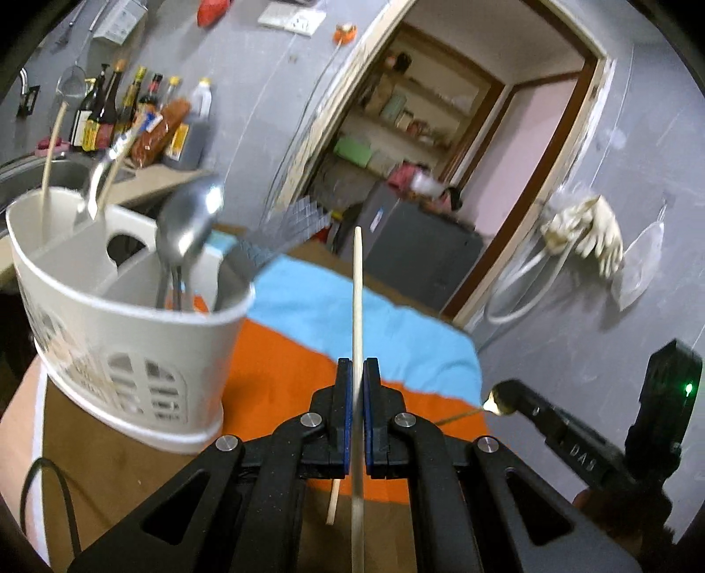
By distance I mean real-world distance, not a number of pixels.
Operator: Between point (207,190) and point (292,72), how far is it?
Robot: 64.3 centimetres
Operator: Could you estimate how far point (227,178) is from the camera?
Robot: 63.8 centimetres
Operator: How much further away from here is point (292,72) than point (131,390)?
Robot: 40.3 centimetres
Operator: depth from camera for point (179,127)
Robot: 46.5 centimetres
Operator: what depth is point (207,190) at
Robot: 12.5 centimetres
Operator: Give me the range from the camera to point (316,319).
Robot: 32.2 centimetres
Operator: Find out if point (413,187) is farther than 73 centimetres from the camera
Answer yes or no.
Robot: yes
